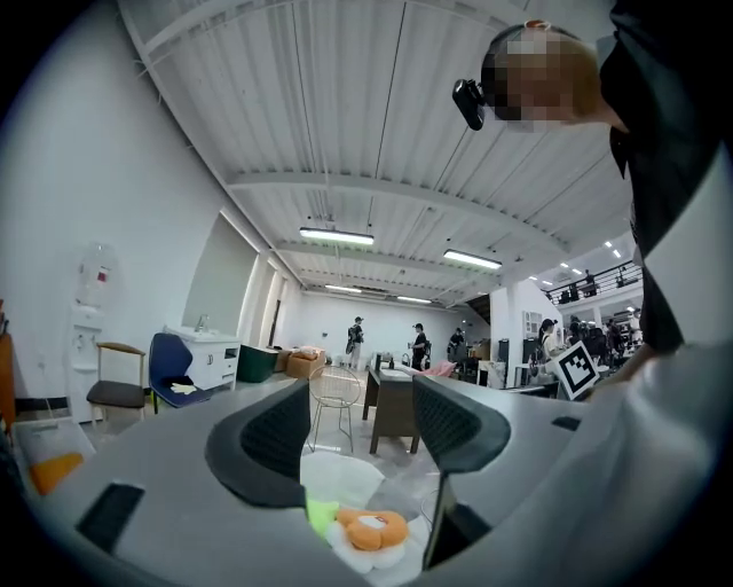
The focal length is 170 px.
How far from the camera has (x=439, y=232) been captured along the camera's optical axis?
8.564 feet

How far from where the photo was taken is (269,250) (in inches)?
141.82

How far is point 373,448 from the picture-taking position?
1271 mm

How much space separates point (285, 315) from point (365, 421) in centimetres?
356.3

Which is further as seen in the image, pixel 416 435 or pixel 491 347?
pixel 491 347

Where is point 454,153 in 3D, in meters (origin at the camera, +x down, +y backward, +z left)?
(-1.412, -1.306, -0.923)

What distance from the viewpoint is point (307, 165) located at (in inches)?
66.92

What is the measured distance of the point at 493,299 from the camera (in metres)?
4.046

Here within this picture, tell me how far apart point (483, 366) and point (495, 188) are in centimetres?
353.8

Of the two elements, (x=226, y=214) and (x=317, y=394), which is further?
(x=317, y=394)

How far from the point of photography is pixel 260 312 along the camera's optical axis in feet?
12.524

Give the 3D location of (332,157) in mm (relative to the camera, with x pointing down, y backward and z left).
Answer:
(-1503, -1584, 312)

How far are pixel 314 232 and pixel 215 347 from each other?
2091mm

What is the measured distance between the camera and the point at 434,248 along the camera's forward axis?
10.223 feet

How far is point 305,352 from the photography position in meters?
3.593

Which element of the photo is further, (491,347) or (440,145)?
(491,347)

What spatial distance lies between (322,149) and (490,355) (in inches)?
213.88
